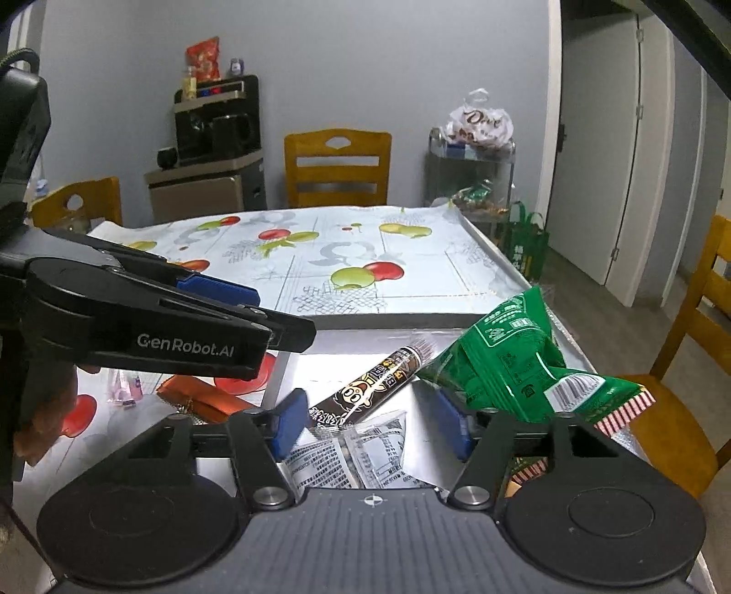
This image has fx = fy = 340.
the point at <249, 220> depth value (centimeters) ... 63
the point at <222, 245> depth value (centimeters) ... 52
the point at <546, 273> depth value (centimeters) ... 219
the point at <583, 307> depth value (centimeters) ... 182
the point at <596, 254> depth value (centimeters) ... 209
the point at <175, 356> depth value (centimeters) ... 9
